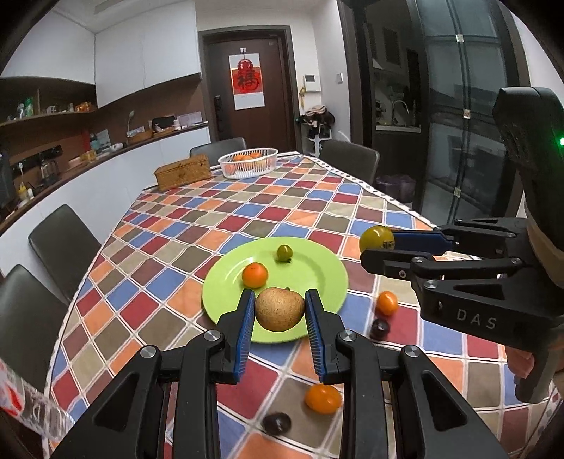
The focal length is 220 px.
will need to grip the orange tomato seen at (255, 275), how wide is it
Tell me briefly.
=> Roughly 4.0 cm.
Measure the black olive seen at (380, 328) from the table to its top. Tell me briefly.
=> It stands 2.1 cm high.
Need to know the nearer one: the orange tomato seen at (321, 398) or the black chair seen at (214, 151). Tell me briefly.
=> The orange tomato is closer to the camera.
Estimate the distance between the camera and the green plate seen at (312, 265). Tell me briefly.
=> I'd say 36.0 cm.
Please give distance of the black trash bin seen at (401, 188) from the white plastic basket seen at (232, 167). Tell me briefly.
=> Around 197.0 cm.
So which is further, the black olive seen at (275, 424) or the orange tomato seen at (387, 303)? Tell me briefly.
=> The farther one is the orange tomato.
